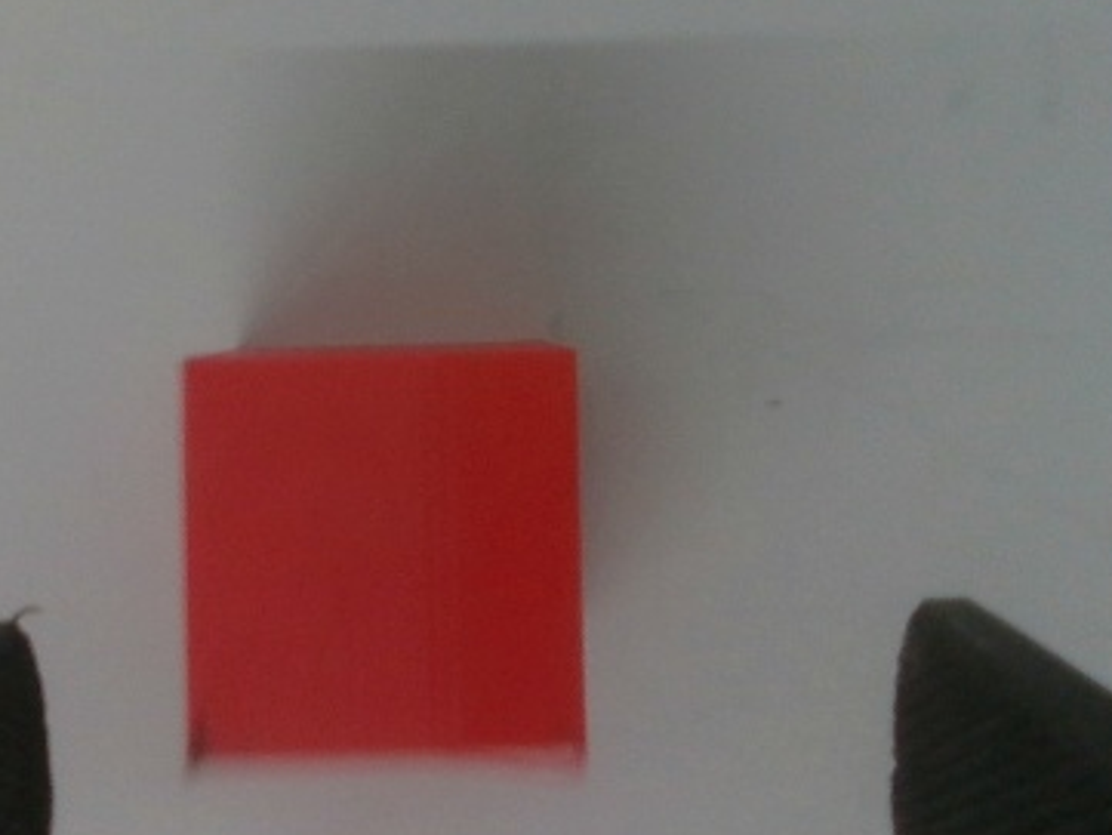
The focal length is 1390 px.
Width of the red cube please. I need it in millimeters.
51

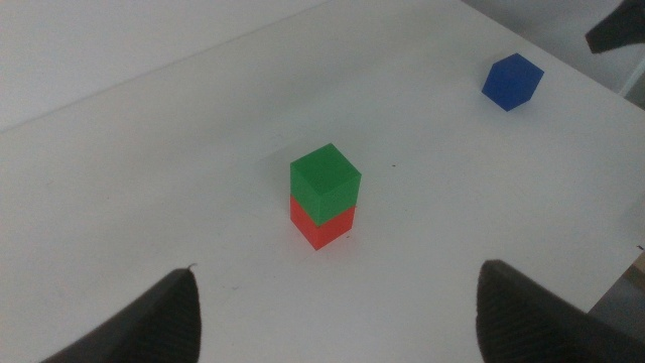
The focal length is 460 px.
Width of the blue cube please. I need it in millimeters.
70

